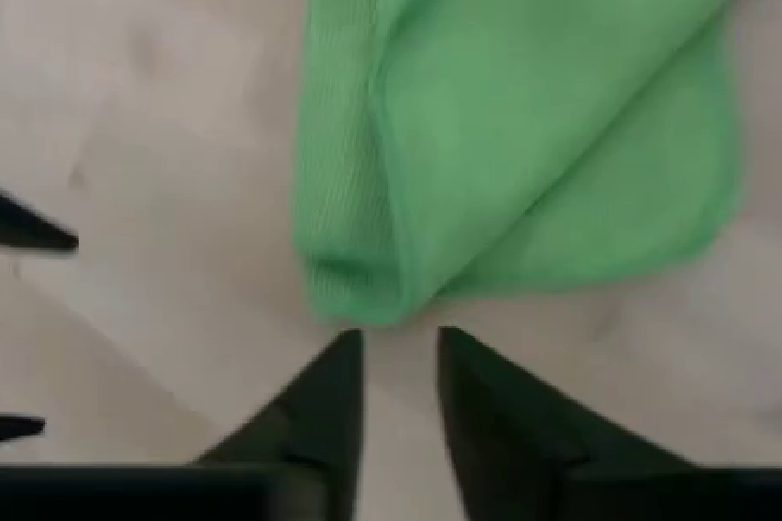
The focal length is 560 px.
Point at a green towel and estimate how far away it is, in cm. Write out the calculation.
Position in the image: (517, 154)
Endpoints: (299, 132), (736, 132)
Apparent size = 736 - 299 = 437 px
True size ~ 13.0 cm
Distance from the camera = focal length * true size / apparent size = 560 * 13.0 / 437 = 16.7 cm
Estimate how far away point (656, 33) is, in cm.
15.1
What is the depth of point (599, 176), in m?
0.164
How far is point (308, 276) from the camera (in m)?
0.197
